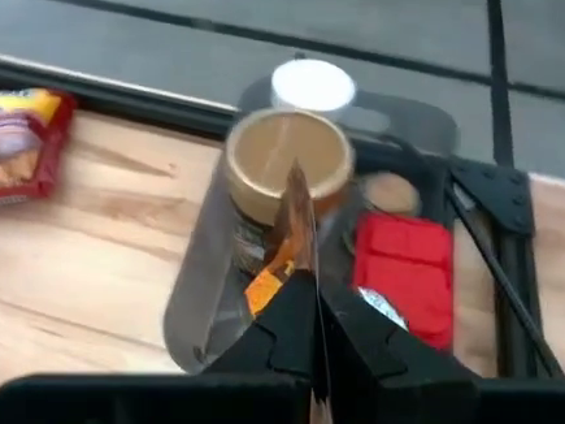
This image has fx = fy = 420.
Is the surface at (124, 91) in excess of 30 centimetres from the lens?
yep
Is the white-capped bottle at pixel (312, 82) in excess of 16 centimetres from the lens?
yep
Is the red packet at pixel (401, 271) in excess of 30 centimetres from the lens?
nope
Is the surface at (81, 65) in excess of 300 centimetres from the lens?
nope
Is the surface at (29, 263) in excess of 40 centimetres from the lens?
nope
Is the surface at (182, 63) in excess of 90 centimetres from the lens?
yep
distance from the red packet at pixel (401, 271) to the surface at (182, 63)? Report lengths in cm. Reply in plain English.
The distance separating the red packet at pixel (401, 271) and the surface at (182, 63) is roughly 177.9 centimetres.
Tell me the distance from the camera to the surface at (531, 164). Report lengths in cm. Reply in plain English.
The scene depth at the surface at (531, 164) is 163.1 centimetres.
